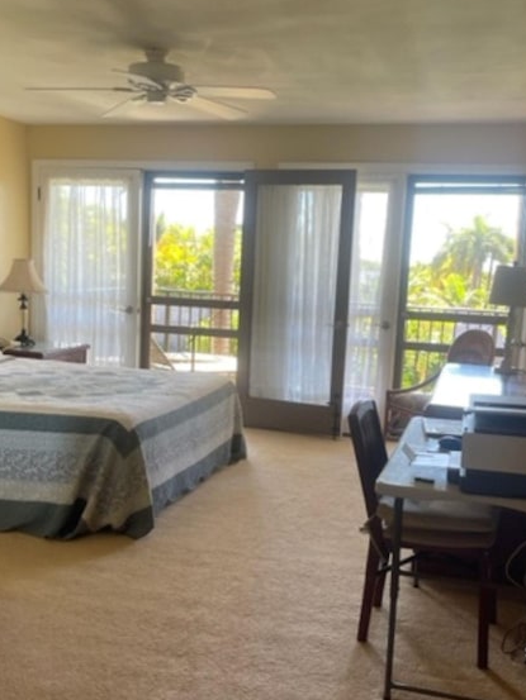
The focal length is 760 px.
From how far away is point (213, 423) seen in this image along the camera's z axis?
188 inches

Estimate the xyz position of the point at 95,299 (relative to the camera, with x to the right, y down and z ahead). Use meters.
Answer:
(-1.47, -0.44, 6.62)

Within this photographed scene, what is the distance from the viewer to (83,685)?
94.7 inches

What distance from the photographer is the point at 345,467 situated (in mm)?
5155

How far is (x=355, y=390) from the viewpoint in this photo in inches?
244

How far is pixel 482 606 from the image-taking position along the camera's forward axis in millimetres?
2626

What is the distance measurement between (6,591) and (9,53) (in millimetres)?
2795

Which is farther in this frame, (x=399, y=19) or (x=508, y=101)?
(x=508, y=101)

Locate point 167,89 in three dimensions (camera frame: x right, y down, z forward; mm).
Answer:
(-493, -1348, 3931)

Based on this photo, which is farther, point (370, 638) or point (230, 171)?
point (230, 171)

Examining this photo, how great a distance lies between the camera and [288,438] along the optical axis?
5.94 m

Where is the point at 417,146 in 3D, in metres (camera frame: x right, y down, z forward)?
(1.17, -1.55, 5.83)

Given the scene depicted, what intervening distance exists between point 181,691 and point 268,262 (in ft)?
13.7

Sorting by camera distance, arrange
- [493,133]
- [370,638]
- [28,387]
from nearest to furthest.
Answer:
[370,638], [28,387], [493,133]

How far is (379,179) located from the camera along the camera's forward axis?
5.94 m

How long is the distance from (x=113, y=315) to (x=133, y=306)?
0.67ft

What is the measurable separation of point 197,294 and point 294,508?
2745 mm

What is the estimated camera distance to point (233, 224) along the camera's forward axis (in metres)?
6.39

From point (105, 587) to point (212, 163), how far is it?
4030 millimetres

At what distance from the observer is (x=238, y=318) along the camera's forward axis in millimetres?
6337

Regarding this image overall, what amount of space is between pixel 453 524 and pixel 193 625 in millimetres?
1044

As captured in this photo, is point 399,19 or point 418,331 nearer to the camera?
point 399,19

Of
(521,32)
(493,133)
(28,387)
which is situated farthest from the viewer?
(493,133)
